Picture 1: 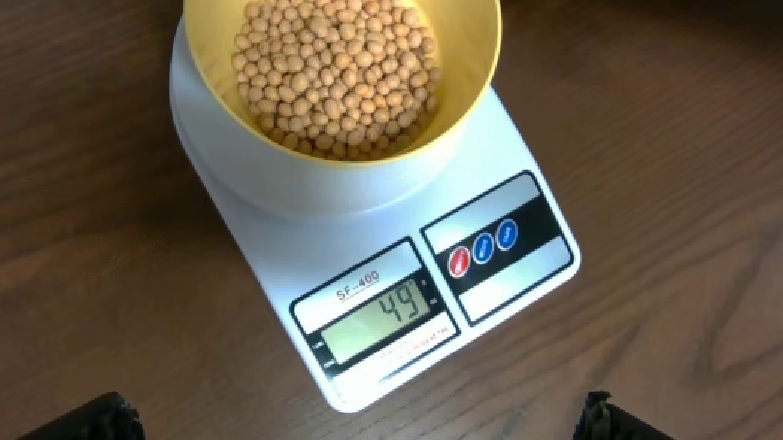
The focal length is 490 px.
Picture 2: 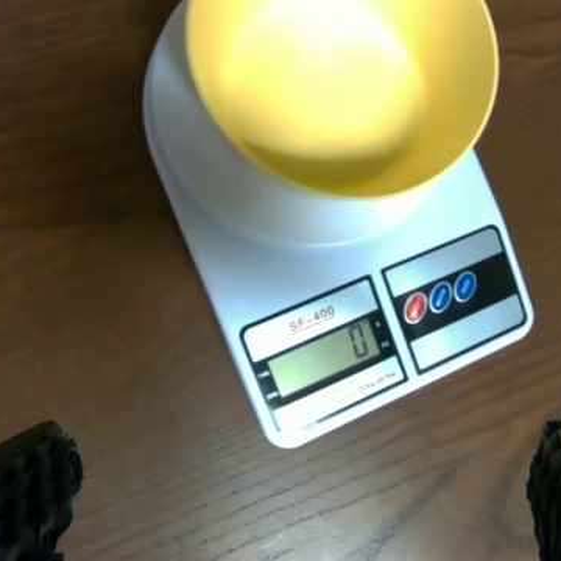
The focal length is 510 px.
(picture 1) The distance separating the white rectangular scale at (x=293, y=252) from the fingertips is 5.6 inches.
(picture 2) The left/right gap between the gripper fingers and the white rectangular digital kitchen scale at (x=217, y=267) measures 1.6 inches to the left.
